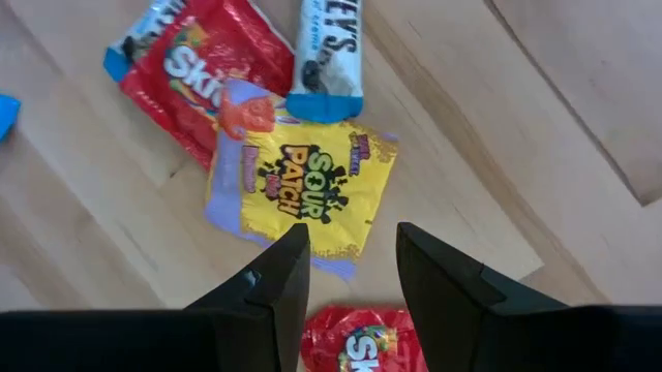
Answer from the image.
lens-to-yellow Sour Patch packet at [300, 186] distance	15 cm
lens-to-blue bar at [330, 52] distance	13 cm
the yellow Sour Patch packet at [300, 186] lateral side relative to the gripper	left
sideways and up-down TCP shift to the blue bar at [330, 52]	1 cm to the left, 6 cm up
